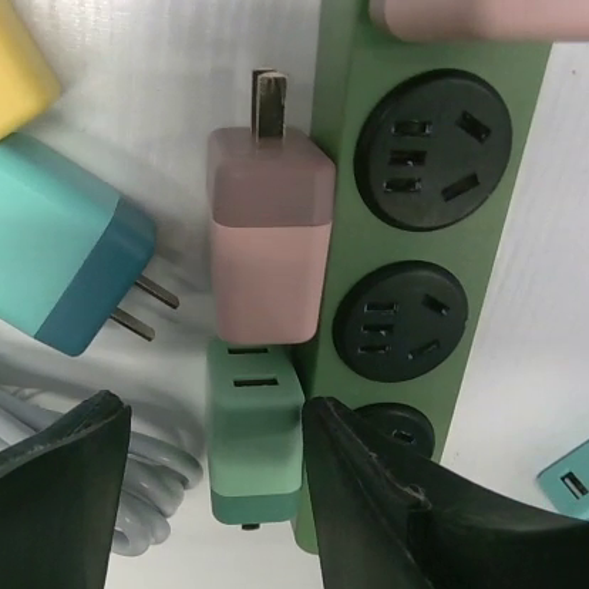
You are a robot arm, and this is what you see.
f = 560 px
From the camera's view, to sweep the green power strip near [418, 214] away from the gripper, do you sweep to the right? Yes
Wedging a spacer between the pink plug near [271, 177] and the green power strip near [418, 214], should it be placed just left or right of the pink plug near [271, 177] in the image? Right
